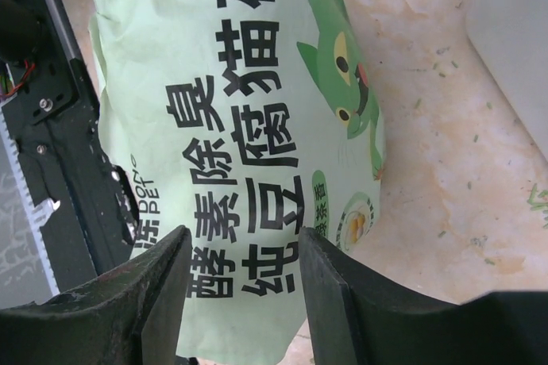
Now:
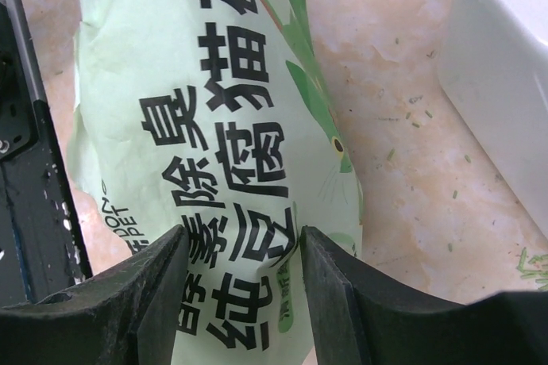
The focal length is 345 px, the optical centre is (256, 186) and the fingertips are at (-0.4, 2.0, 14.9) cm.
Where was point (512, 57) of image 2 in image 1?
[544, 13]
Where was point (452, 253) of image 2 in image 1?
[470, 190]
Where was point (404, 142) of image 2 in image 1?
[431, 91]
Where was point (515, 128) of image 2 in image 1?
[538, 77]
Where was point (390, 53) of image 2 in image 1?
[420, 5]
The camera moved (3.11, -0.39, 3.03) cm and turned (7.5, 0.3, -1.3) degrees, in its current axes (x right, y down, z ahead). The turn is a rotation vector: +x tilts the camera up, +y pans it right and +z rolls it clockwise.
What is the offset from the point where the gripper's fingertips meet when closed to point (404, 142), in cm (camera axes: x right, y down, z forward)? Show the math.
In image 1: (431, 91)
Lens distortion: small
With the camera's turn undone = (431, 91) rotated by (-7.5, -0.3, 1.3) degrees = (426, 142)
Disparity in x = 426 − 404 = 22 px
Pixels from centre = 426 − 256 = 170 px
Depth = (focal length × move right − pixels from centre × move ahead) ÷ disparity = (345 × 3.11 − 170 × 3.03) ÷ 22 = (1072.95 − 515.1) ÷ 22 = 557.85 ÷ 22 = 25.4 cm
Right of the camera = (x − centre x) × depth ÷ focal length = (404 − 256) × 25.4 ÷ 345 = 10.9 cm
Down from the camera = (y − centre y) × depth ÷ focal length = (142 − 186) × 25.4 ÷ 345 = -3.2 cm
Offset = (right, down, depth) − fingertips = (10.9, -3.2, 25.4) − (-0.4, 2.0, 14.9) = (11.3, -5.2, 10.5) cm
Between the fingers? no
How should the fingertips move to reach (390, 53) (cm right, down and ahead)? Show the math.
In image 1: (420, 5)
Lens distortion: small
With the camera's turn undone = (420, 5) rotated by (-7.5, -0.3, 1.3) degrees = (412, 63)
Disparity in x = 412 − 390 = 22 px
Pixels from centre = 412 − 256 = 156 px
Depth = (focal length × move right − pixels from centre × move ahead) ÷ disparity = (345 × 3.11 − 156 × 3.03) ÷ 22 = (1072.95 − 472.68) ÷ 22 = 600.27 ÷ 22 = 27.3 cm
Right of the camera ≈ 10.8 cm
Down from the camera ≈ -10.7 cm
Offset = (right, down, depth) − fingertips = (10.8, -10.7, 27.3) − (-0.4, 2.0, 14.9) = (11.2, -12.7, 12.4) cm
Between the fingers? no
